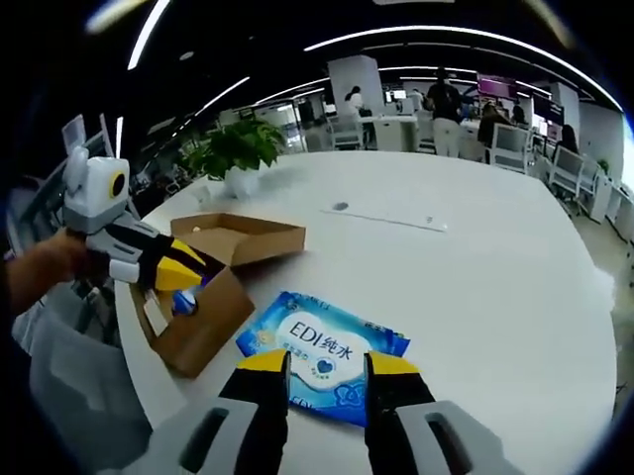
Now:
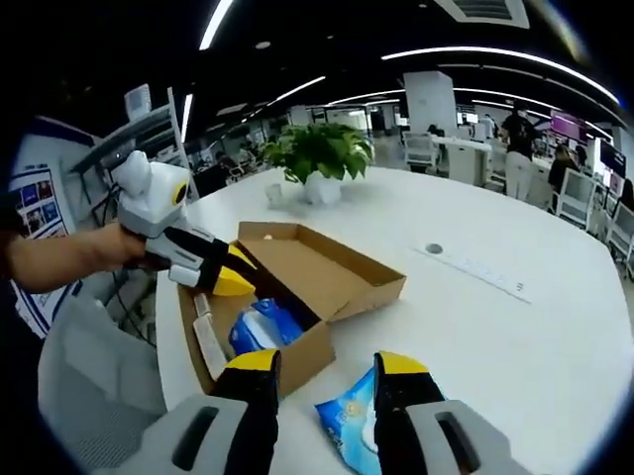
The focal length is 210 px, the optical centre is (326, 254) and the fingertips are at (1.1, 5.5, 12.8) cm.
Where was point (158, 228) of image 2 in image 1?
[97, 223]
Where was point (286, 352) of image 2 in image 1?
[200, 298]
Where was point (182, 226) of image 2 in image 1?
[125, 223]
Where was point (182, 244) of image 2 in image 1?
[122, 239]
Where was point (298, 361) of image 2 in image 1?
[214, 306]
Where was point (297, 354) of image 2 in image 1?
[210, 300]
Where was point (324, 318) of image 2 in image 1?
[227, 264]
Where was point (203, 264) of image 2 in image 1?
[141, 256]
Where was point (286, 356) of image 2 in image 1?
[203, 300]
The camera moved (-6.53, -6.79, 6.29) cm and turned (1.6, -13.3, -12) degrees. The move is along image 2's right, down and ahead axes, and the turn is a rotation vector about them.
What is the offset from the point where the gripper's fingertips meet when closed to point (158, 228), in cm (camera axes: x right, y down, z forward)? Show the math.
In image 1: (97, 223)
Lens distortion: too large to triangulate
Depth by eye ≈ 15.4 cm
Right of the camera ≈ -16.2 cm
Down from the camera ≈ -2.6 cm
From the fingertips = (right, down, depth) - fingertips = (-16.2, -2.6, 15.4) - (1.1, 5.5, 12.8) = (-17.3, -8.1, 2.6) cm
Would closing now pinch that exact spot? no
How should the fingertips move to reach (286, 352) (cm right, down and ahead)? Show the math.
In image 1: (200, 298)
Lens distortion: too large to triangulate
Depth by eye ≈ 18.9 cm
Right of the camera ≈ -3.9 cm
Down from the camera ≈ 9.7 cm
From the fingertips = (right, down, depth) - fingertips = (-3.9, 9.7, 18.9) - (1.1, 5.5, 12.8) = (-5.0, 4.2, 6.1) cm
Would closing now pinch that exact spot? no
